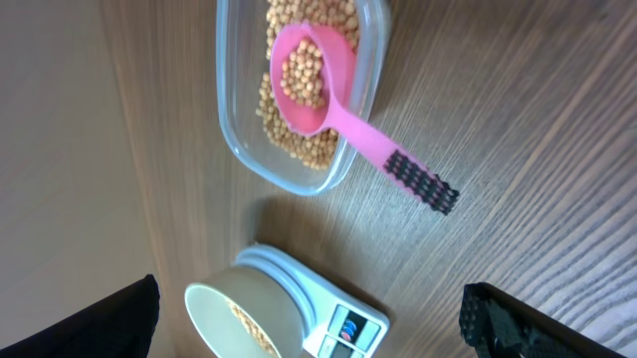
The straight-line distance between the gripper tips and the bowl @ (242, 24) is 20cm.
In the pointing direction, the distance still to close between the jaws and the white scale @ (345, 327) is 21cm.
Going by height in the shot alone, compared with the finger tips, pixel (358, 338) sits lower.
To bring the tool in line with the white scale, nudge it right.
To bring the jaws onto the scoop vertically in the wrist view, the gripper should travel 1cm up.
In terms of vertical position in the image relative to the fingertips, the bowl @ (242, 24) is further up.
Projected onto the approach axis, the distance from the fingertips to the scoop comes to 17cm.
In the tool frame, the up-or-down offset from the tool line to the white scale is 26cm down.
